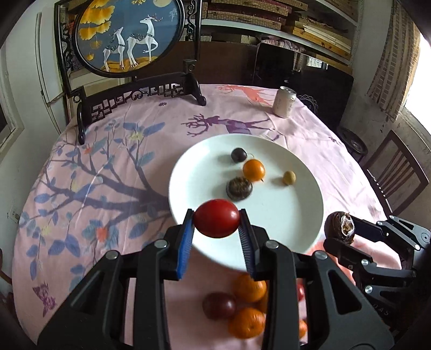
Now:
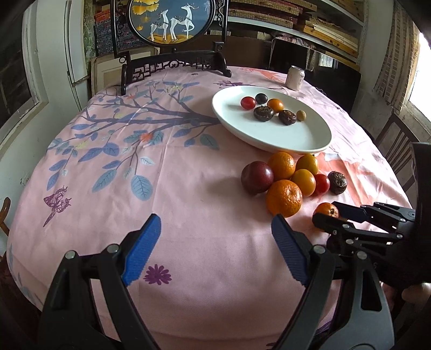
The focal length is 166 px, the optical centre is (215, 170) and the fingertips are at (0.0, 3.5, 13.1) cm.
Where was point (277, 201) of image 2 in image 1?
[238, 334]
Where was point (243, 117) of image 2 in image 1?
[213, 196]
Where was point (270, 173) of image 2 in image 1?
[233, 305]
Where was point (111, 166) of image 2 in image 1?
[78, 272]
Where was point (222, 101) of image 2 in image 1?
[183, 176]
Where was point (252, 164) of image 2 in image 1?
[213, 297]
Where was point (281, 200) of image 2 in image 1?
[241, 334]
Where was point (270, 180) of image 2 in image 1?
[232, 312]
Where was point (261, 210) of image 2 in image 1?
[223, 330]
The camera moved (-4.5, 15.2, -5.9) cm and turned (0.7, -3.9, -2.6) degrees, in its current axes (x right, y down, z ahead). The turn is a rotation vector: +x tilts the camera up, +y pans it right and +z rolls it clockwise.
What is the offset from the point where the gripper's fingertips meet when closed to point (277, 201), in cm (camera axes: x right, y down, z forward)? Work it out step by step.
Match in image 1: (238, 334)
Lens distortion: too large to triangulate
Depth by eye ≈ 16.9 cm
Right of the camera ≈ 6.7 cm
Down from the camera ≈ 3.3 cm
From the fingertips = (right, down, depth) − fingertips = (6.7, 3.3, 16.9) − (0.0, 3.5, 13.1) = (6.7, -0.2, 3.8) cm
Between the fingers? no
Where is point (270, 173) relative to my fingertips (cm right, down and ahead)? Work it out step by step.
Match in image 1: (233, 305)
Lens distortion: too large to triangulate
Depth by eye ≈ 18.9 cm
Right of the camera ≈ 6.6 cm
Down from the camera ≈ 0.4 cm
From the fingertips = (right, down, depth) − fingertips = (6.6, 0.4, 18.9) − (0.0, 3.5, 13.1) = (6.6, -3.1, 5.8) cm
Between the fingers? no
